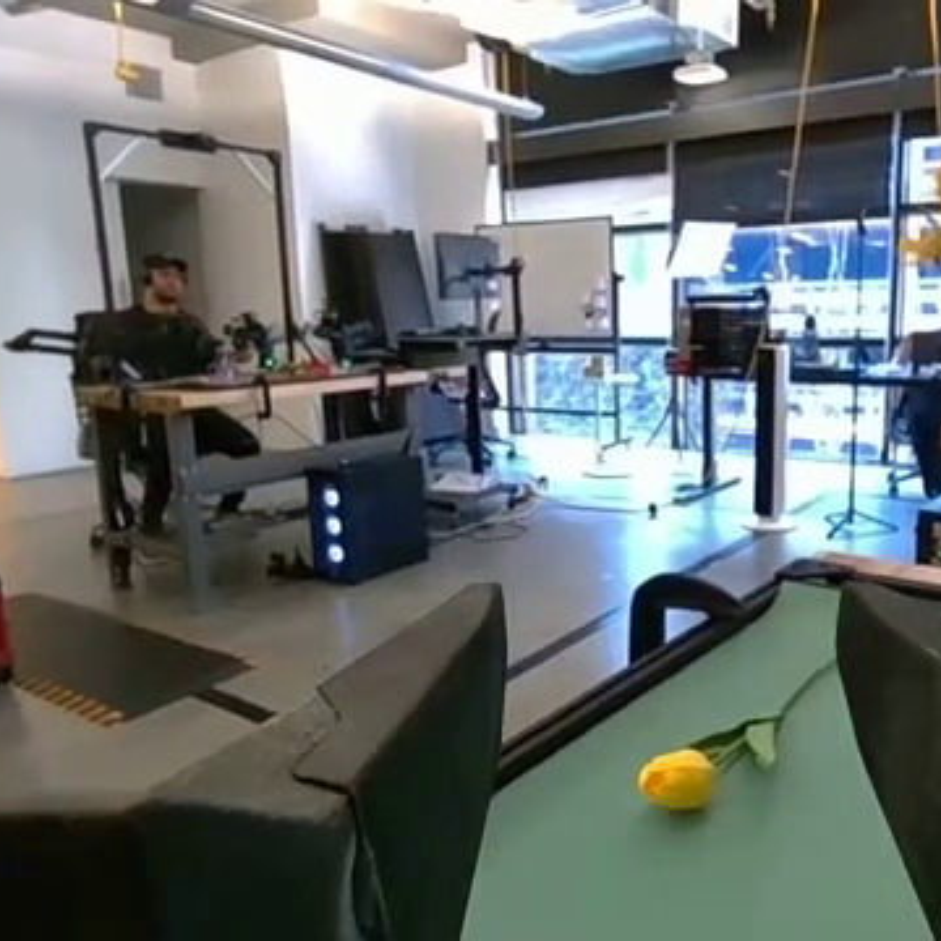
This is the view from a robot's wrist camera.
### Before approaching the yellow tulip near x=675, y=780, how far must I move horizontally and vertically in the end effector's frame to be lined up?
3.3 centimeters right; 25.4 centimeters down.

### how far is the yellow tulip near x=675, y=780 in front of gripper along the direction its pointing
27.8 centimeters.

